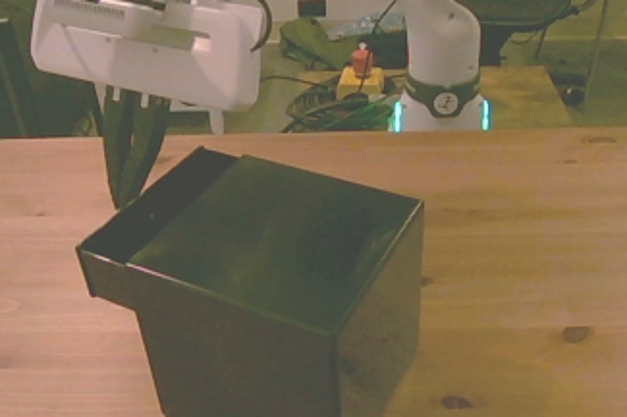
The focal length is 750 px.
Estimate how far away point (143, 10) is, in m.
0.566
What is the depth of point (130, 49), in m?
0.585
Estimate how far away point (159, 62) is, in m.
0.576
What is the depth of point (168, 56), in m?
0.573
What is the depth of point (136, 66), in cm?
58.4
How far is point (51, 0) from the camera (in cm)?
60.4
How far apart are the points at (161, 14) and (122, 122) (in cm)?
9.3
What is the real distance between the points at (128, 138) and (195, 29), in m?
0.106
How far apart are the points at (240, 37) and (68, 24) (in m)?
0.156
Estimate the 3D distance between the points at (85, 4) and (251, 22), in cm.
14.2
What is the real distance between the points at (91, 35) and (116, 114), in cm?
6.5
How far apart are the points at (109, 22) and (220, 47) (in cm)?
10.4
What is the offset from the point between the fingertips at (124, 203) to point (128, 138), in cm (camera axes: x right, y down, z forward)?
0.9, -5.3, -2.1
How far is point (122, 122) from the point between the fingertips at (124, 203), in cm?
6.8
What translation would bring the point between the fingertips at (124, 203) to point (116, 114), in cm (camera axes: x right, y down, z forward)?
-0.1, -7.2, -1.9
